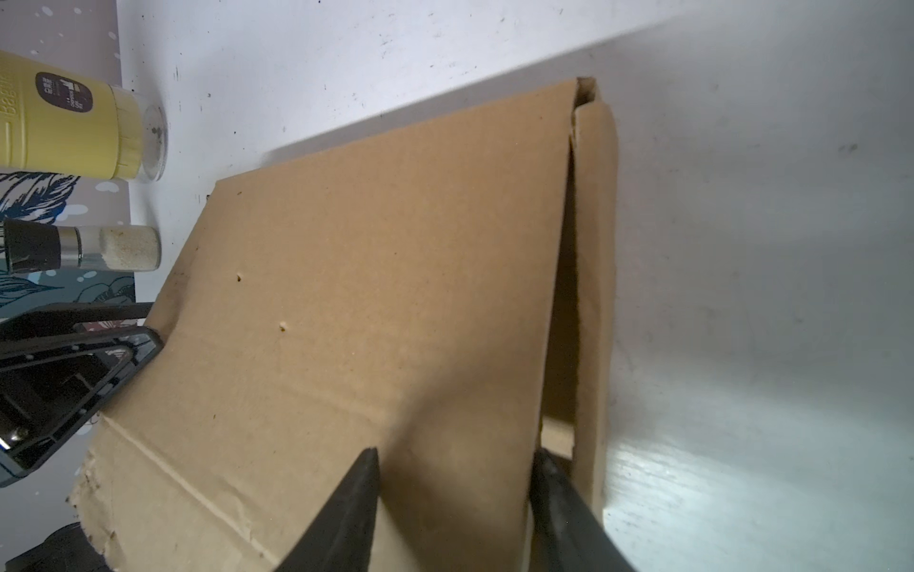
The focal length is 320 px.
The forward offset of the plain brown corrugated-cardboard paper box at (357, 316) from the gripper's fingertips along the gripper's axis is 0.040 m.
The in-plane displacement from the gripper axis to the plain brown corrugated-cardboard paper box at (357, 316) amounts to 0.035 m left and 0.023 m up.
